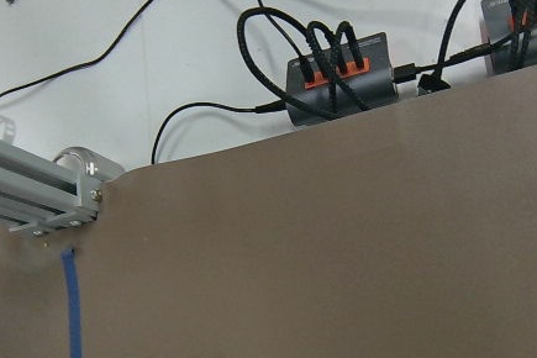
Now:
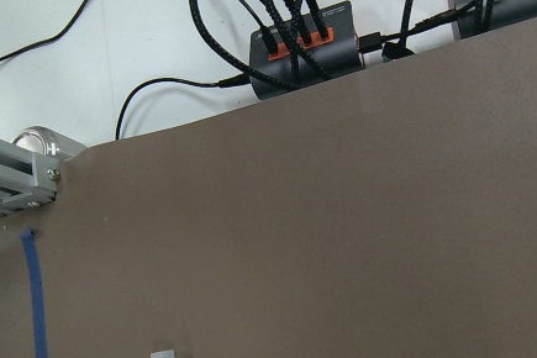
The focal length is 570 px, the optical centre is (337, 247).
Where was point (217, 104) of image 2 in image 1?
[253, 129]
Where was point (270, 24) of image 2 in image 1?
[308, 53]
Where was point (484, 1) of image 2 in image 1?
[520, 37]
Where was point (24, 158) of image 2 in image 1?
[69, 179]
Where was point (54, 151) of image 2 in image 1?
[93, 170]
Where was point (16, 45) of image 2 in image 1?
[57, 67]
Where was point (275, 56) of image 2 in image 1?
[312, 84]
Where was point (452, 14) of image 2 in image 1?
[486, 48]
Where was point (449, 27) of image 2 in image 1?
[482, 60]
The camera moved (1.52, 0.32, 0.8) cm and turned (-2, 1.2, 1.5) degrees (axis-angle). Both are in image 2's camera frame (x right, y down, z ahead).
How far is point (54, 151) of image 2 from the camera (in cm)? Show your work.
Match in image 1: (93, 170)
Lens distortion: small
With the camera's turn undone = (93, 170) rotated by (2, -1.2, -1.5) degrees = (75, 156)
Shift in x = 75 - 54 = 21 px
Pixels from centre = 75 - 337 = -262 px
Depth = (focal length × move right - pixels from centre × move ahead) / shift = (570 × 1.52 - (-262) × 0.8) / 21 = (866.4 - (-209.6)) / 21 = 1076 / 21 = 51.2 cm
